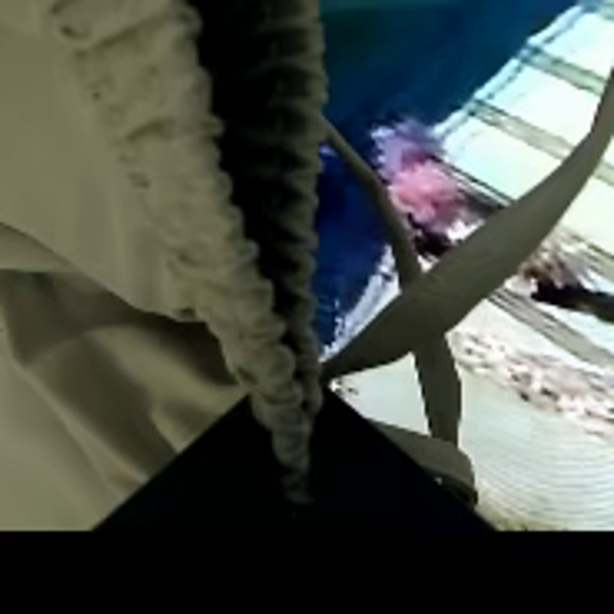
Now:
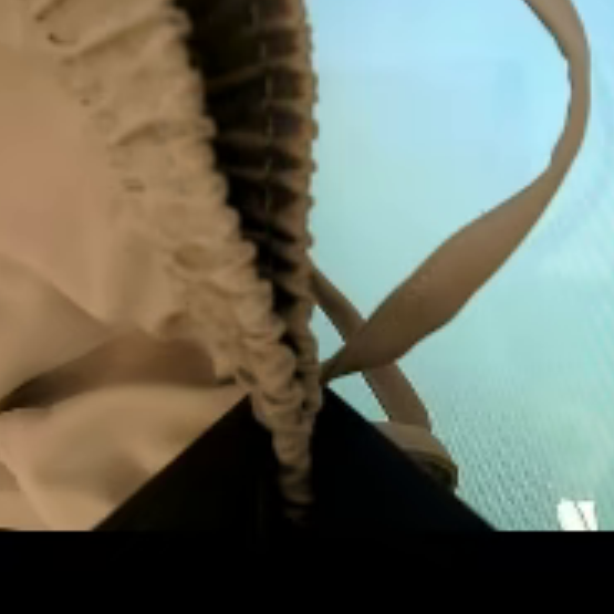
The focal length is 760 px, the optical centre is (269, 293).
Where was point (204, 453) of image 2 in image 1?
on the gripper
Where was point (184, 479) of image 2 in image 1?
on the gripper
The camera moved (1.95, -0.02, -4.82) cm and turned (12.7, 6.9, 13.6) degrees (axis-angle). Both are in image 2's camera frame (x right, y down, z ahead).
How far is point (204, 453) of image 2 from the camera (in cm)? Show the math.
Match in image 1: it moves with the camera, so can't triangulate
Depth ~ 12.6 cm
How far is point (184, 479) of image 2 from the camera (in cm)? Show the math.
Match in image 1: it moves with the camera, so can't triangulate
Depth ~ 11.4 cm
